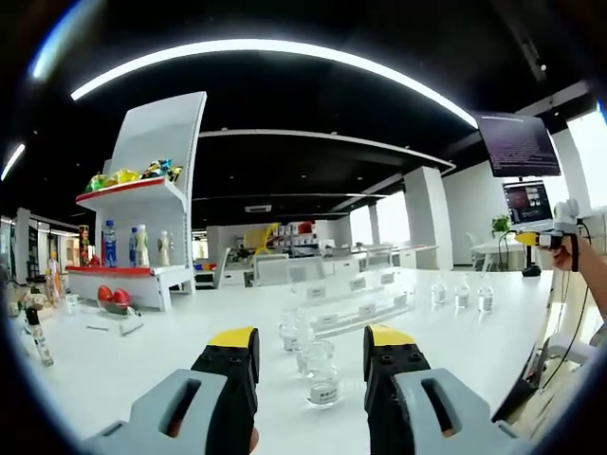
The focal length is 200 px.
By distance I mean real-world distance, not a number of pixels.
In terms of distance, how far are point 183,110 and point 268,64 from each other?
1.295 m

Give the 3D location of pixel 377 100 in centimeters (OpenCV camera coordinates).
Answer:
(96.1, -186.1, 228.6)

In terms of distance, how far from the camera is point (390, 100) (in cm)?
228.3

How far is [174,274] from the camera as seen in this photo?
0.713m

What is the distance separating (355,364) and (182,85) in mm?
2852

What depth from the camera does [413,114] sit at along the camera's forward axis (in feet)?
8.250

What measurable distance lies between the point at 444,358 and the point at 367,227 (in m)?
5.620

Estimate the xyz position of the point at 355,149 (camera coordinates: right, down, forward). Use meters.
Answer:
(0.864, -1.574, 3.564)

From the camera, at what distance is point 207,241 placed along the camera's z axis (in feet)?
18.132

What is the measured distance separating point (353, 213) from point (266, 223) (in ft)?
8.850

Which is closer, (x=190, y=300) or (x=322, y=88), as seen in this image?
(x=190, y=300)

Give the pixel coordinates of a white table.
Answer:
(142,365)

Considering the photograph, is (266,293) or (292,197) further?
(292,197)

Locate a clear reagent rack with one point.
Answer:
(351, 305)

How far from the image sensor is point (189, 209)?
0.963 metres

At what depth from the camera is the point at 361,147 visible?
3487mm

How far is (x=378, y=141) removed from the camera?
127.32 inches

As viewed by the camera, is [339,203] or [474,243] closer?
[474,243]

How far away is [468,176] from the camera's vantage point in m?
3.855
